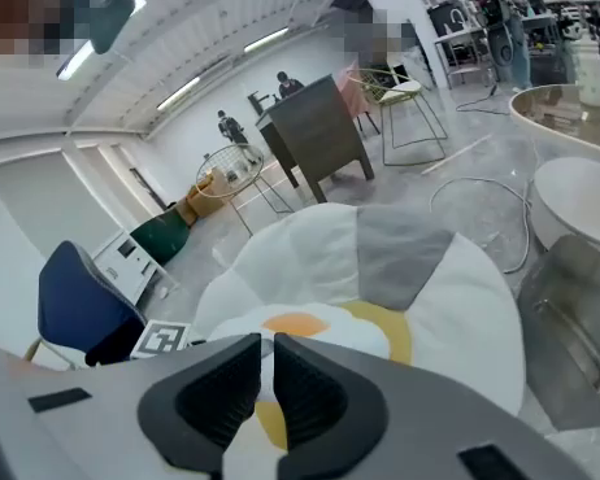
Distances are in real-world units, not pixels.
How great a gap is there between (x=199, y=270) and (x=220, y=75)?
4.50 meters

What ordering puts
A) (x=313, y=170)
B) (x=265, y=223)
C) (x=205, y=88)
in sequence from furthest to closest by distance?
1. (x=205, y=88)
2. (x=265, y=223)
3. (x=313, y=170)

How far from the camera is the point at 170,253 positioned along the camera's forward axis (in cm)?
245.1

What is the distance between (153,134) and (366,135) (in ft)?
15.82

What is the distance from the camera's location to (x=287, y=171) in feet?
6.12

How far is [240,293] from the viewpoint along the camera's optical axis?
641mm

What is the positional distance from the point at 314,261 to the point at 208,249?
165.3 centimetres

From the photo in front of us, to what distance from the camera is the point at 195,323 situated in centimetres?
57.6

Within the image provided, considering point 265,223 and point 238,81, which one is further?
point 238,81

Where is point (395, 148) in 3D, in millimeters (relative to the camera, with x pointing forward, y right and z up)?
(1544, 830, 771)

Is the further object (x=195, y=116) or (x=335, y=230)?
(x=195, y=116)

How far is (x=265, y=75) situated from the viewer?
3.72 metres

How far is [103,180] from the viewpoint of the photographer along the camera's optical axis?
83.67 inches

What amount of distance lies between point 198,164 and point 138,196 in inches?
69.41

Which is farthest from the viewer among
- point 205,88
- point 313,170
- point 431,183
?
point 205,88

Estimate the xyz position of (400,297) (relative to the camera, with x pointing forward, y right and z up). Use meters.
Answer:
(0.472, 0.257, -0.145)

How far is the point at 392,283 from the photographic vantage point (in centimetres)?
49.3

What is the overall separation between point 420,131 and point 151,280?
3376mm

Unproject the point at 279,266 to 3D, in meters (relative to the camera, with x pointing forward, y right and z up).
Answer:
(0.668, -0.068, -0.092)

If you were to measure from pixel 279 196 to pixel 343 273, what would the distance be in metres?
1.57

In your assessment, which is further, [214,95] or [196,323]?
[214,95]

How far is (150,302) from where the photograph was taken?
165.6 cm

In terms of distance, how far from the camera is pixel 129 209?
2.65 meters
